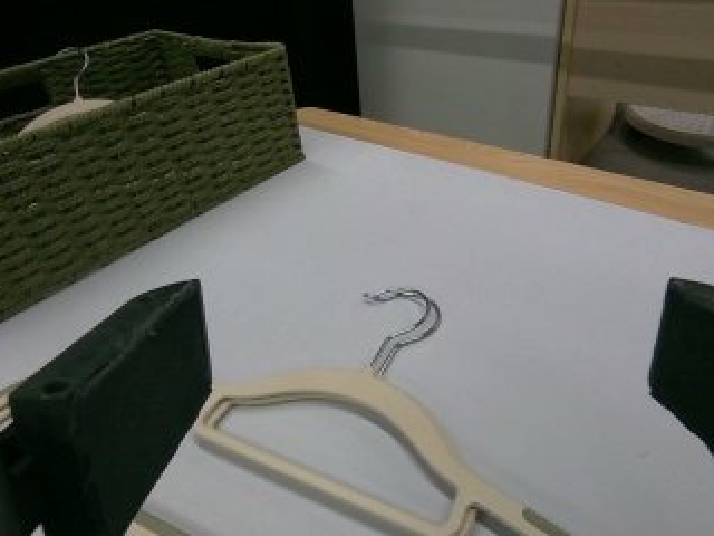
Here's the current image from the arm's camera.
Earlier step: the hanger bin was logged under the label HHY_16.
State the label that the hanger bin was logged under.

HHY_16

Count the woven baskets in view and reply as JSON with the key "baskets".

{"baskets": 1}

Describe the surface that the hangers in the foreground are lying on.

A white tabletop with a wooden edge

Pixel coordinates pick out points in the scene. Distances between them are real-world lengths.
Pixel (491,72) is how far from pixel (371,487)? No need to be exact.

1461 millimetres

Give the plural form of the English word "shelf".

Shelves

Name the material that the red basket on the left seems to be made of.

The basket is green; it looks woven.

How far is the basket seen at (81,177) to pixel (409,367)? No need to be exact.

292 millimetres

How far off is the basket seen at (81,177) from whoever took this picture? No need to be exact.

386 millimetres

